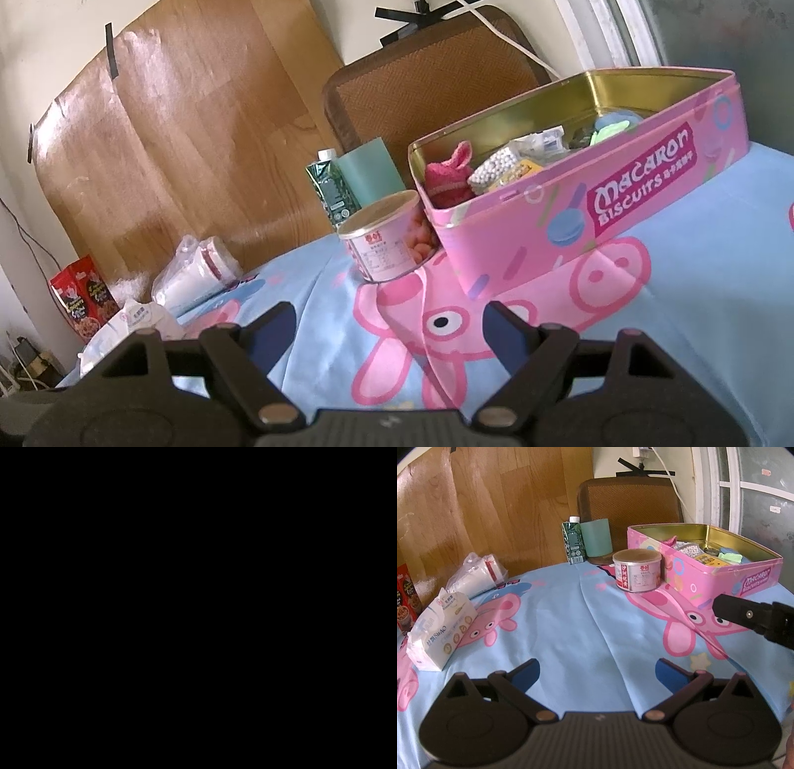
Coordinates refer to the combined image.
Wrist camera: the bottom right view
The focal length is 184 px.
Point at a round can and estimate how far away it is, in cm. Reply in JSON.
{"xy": [636, 570], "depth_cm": 26.4}
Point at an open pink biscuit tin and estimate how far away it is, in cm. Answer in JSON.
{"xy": [720, 580], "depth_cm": 20.3}
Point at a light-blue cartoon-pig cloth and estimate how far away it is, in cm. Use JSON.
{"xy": [585, 620], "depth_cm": 24.4}
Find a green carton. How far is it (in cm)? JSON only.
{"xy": [572, 542], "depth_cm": 44.0}
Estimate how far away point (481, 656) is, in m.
0.21
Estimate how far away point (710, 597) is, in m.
0.22
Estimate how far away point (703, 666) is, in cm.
16.1
